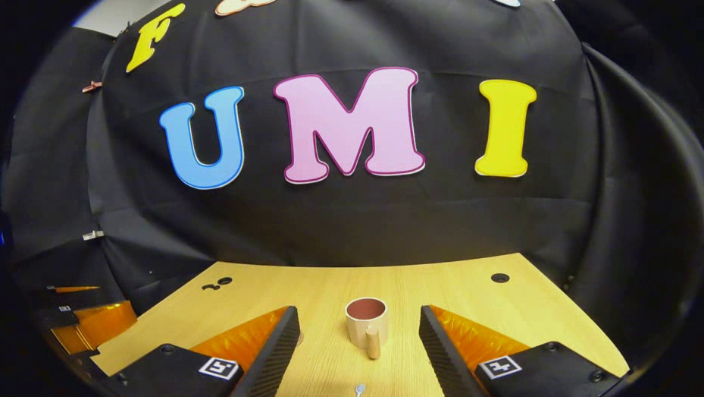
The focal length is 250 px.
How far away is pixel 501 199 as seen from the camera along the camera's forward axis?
1.946 feet

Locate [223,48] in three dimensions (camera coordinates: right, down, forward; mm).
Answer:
(-360, -475, 483)

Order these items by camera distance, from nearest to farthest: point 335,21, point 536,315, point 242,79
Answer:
point 536,315 → point 335,21 → point 242,79

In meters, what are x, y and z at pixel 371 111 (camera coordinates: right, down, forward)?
(0.046, -0.234, 0.542)

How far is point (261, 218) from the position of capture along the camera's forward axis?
26.80 inches

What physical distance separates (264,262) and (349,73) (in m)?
0.710

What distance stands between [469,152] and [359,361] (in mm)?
589

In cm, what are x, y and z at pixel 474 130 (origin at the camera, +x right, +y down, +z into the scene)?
(31.0, -19.5, 54.1)

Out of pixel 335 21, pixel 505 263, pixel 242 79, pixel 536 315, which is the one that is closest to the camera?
pixel 536 315

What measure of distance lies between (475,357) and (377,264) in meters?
0.655

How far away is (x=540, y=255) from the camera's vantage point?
0.639 m

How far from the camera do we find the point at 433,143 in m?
0.562

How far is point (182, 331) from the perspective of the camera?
15.88 inches

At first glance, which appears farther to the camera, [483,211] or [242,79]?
[483,211]

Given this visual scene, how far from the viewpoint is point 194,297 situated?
1.856ft

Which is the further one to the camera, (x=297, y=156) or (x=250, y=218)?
(x=250, y=218)

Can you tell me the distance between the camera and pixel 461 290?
526 mm

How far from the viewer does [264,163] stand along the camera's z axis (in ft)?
1.975

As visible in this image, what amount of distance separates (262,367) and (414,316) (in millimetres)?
475

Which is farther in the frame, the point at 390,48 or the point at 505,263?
the point at 505,263

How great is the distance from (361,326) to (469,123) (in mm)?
567

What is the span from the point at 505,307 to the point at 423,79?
635mm

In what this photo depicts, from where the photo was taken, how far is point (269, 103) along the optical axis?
542 mm
